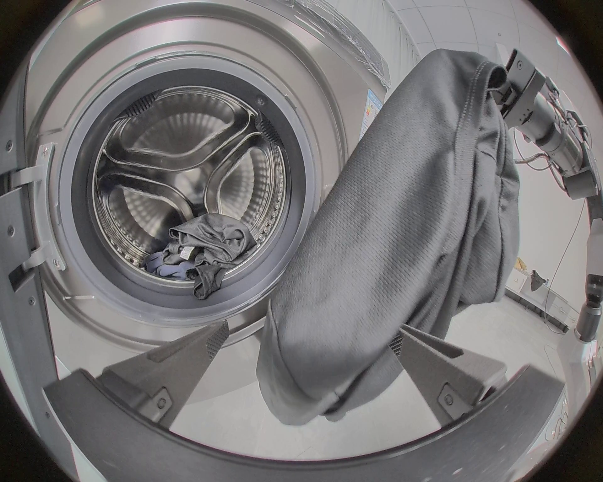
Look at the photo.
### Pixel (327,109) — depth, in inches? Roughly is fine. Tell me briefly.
Roughly 8 inches from the viewpoint.

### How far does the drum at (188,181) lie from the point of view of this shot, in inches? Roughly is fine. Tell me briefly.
Somewhere near 14 inches.

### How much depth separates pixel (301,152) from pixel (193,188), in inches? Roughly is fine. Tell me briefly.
6 inches farther.

